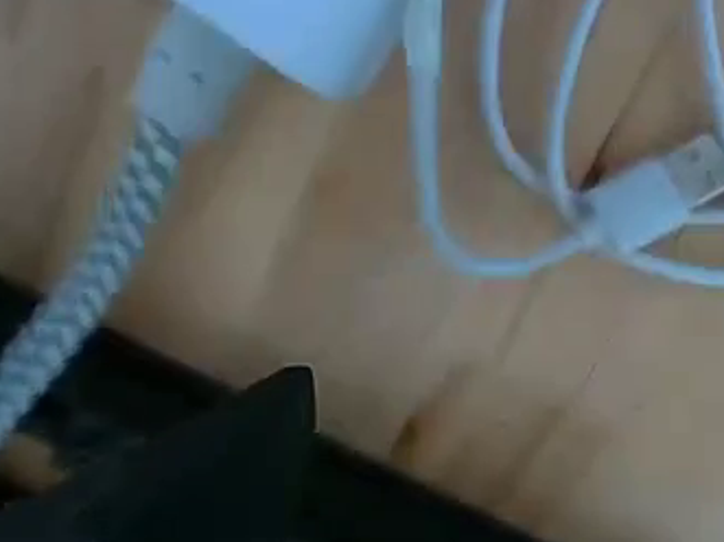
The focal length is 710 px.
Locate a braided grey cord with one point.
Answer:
(88, 311)

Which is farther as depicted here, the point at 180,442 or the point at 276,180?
the point at 276,180

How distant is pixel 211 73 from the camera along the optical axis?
13.4cm

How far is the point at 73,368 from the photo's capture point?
0.578 ft

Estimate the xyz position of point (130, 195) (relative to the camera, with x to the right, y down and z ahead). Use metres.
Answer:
(-0.045, -0.015, 0.147)

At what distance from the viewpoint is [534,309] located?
0.163 meters

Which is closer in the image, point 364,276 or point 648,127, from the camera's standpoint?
point 648,127

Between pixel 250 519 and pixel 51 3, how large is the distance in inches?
4.64

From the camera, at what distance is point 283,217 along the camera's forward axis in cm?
16.6

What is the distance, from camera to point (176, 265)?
17.5 cm

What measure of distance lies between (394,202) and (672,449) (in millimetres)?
94

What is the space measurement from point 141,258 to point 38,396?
0.039 m

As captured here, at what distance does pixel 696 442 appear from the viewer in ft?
0.555

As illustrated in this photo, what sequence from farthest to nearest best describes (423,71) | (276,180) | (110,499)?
(276,180), (423,71), (110,499)

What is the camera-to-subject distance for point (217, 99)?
5.43 inches

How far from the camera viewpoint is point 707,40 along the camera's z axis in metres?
0.132

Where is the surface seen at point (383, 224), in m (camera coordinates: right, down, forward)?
(0.005, -0.011, 0.162)

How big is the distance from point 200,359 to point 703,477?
5.19 inches
